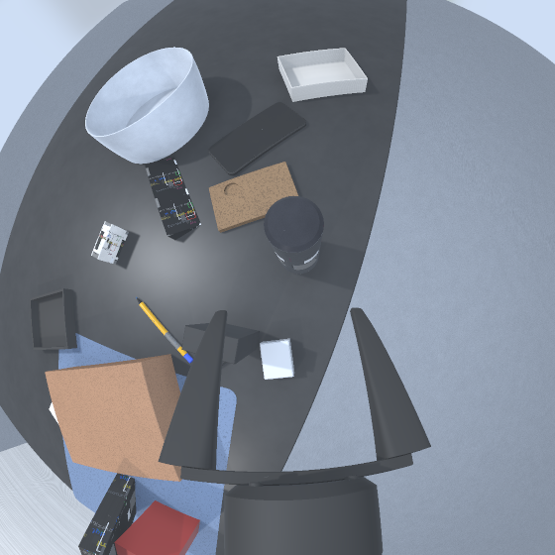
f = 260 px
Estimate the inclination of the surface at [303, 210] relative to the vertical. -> roughly 90°
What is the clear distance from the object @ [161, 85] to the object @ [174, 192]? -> roughly 0.011 m
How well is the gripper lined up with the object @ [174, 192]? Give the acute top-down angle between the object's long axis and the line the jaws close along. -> roughly 64°
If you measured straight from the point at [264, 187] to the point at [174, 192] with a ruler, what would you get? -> roughly 0.147 m
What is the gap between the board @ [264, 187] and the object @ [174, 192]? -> roughly 0.026 m
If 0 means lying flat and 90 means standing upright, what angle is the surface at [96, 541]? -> roughly 90°
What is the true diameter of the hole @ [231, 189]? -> roughly 0.023 m
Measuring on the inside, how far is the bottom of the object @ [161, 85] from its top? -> roughly 0.109 m
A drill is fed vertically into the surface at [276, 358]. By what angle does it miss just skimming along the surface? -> roughly 90°
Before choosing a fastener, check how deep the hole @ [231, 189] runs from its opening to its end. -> roughly 0.004 m
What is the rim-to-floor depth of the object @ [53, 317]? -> roughly 0.020 m
